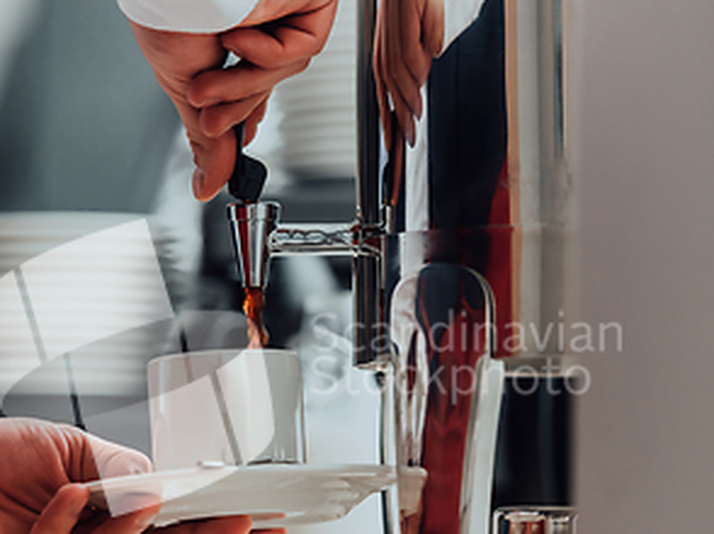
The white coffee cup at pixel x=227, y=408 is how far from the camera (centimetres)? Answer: Roughly 74.8 cm from the viewpoint.
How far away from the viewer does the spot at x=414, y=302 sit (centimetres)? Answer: That's 69.3 cm.
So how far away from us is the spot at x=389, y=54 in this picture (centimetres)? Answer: The depth is 72.8 cm.
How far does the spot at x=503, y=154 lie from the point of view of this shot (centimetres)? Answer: Looks like 67.0 cm.
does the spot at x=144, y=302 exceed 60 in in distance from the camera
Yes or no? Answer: No
